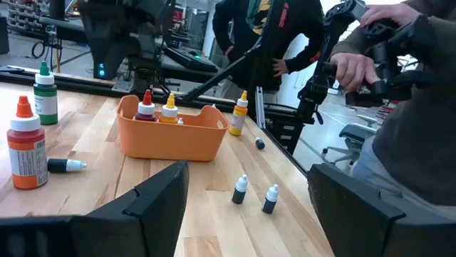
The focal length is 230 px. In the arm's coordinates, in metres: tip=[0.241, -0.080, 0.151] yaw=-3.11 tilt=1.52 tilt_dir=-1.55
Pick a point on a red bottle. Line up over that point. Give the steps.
Red bottle: pixel (26, 133)
Spot straight below the gripper: below the picture
Offset right in the picture ≈ -0.244 m
Offset up in the picture ≈ 0.163 m
Picture right, in the arm's axes = (cos(yaw), sin(yaw)) = (cos(-3.11), sin(-3.11)) = (-1.000, -0.032)
Picture up, in the arm's axes = (-sin(yaw), cos(yaw)) = (0.032, -1.000)
Move = offset right × picture right + offset up × picture up = -0.244 × (-1.000, -0.032) + 0.163 × (0.032, -1.000) = (0.249, -0.155) m
New position = tip + move = (0.241, -0.080) + (0.249, -0.155) = (0.490, -0.235) m
Length of the move = √(0.249² + (-0.155)²) = 0.293 m
Already lined up (within 0.02 m)? 0.293 ≥ 0.02, so no
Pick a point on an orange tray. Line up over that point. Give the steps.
Orange tray: pixel (152, 140)
Spot straight below the gripper: below the picture
Offset right in the picture ≈ -0.120 m
Offset up in the picture ≈ 0.282 m
Picture right, in the arm's axes = (cos(yaw), sin(yaw)) = (cos(-3.11), sin(-3.11)) = (-1.000, -0.032)
Picture up, in the arm's axes = (-sin(yaw), cos(yaw)) = (0.032, -1.000)
Move = offset right × picture right + offset up × picture up = -0.120 × (-1.000, -0.032) + 0.282 × (0.032, -1.000) = (0.129, -0.278) m
New position = tip + move = (0.241, -0.080) + (0.129, -0.278) = (0.370, -0.358) m
Length of the move = √(0.129² + (-0.278)²) = 0.306 m
Already lined up (within 0.02 m)? 0.306 ≥ 0.02, so no
